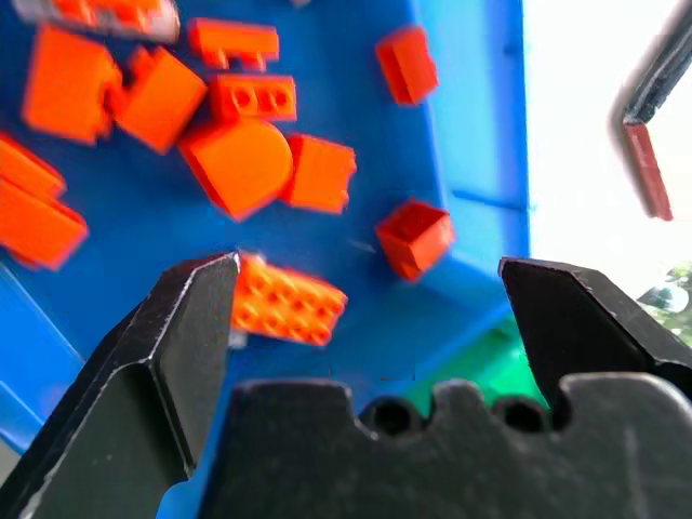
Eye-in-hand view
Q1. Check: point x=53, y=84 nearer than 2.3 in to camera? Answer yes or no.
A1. no

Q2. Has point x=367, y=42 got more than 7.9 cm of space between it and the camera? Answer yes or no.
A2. yes

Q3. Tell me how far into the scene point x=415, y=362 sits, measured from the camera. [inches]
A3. Maybe 8.5 in.

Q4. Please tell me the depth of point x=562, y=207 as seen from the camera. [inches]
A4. Roughly 14.0 in from the viewpoint.

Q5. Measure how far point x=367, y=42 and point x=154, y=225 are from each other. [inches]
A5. It comes to 4.9 in.

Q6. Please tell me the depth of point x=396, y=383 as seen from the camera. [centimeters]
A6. The camera is 20.8 cm from point x=396, y=383.

